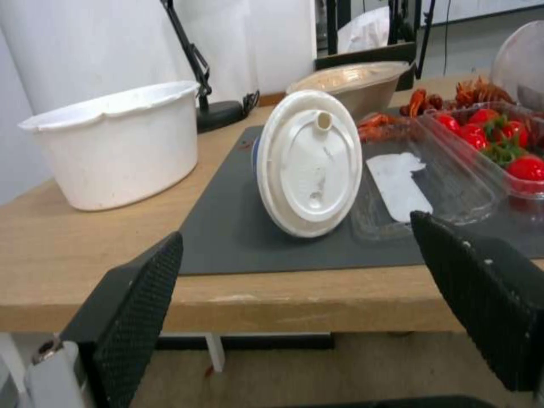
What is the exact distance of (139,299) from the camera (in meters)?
0.08

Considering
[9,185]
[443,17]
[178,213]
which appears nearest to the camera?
[178,213]

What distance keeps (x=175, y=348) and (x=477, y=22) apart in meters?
3.00

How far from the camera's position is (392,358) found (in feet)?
3.37

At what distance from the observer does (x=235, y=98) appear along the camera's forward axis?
2.632ft

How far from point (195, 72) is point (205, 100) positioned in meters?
0.05

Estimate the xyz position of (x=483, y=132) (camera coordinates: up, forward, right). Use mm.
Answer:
(60, 290, 225)

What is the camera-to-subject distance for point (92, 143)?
0.32 meters

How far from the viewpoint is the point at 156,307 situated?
0.303 feet

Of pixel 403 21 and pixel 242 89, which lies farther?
pixel 403 21

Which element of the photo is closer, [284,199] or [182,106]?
[284,199]

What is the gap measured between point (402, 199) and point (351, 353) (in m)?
0.94

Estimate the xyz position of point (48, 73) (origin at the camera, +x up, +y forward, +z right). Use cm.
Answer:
(30.6, 83.2, -68.4)

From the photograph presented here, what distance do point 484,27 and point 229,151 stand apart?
9.557 feet

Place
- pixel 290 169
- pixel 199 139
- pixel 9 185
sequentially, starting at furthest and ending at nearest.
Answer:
pixel 9 185
pixel 199 139
pixel 290 169

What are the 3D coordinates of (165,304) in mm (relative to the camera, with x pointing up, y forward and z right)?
(-26, 100, -38)

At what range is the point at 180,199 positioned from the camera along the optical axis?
14.13 inches

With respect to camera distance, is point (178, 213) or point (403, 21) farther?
point (403, 21)

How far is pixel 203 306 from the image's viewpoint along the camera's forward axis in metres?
0.21

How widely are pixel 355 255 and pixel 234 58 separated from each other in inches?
26.23

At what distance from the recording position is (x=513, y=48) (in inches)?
15.57

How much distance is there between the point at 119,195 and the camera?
0.35 meters

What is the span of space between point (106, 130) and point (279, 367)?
943 mm
